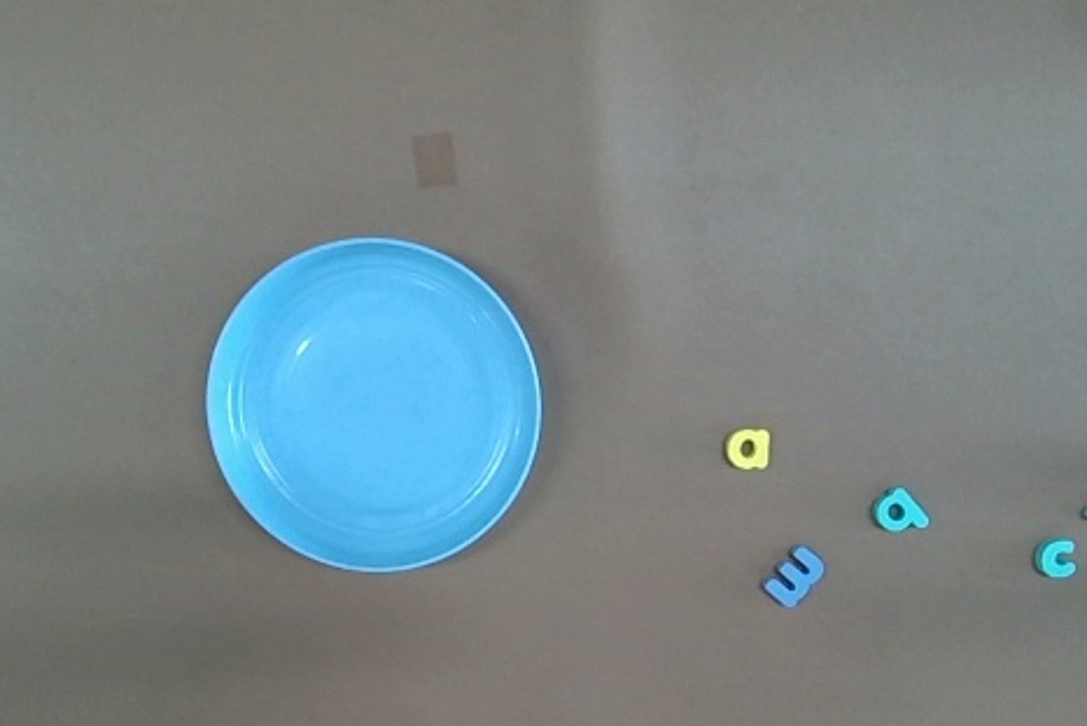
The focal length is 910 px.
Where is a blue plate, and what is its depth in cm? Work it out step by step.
Pixel: (374, 400)
Opposite edges: (208, 405), (540, 405)
Apparent span = 540 - 208 = 332 px
Real span ≈ 19.7 cm
Depth = focal length * real span / apparent span = 910 * 19.7 / 332 = 54.0 cm
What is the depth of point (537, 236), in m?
0.543
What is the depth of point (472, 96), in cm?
52.9
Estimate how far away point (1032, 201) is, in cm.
54.0
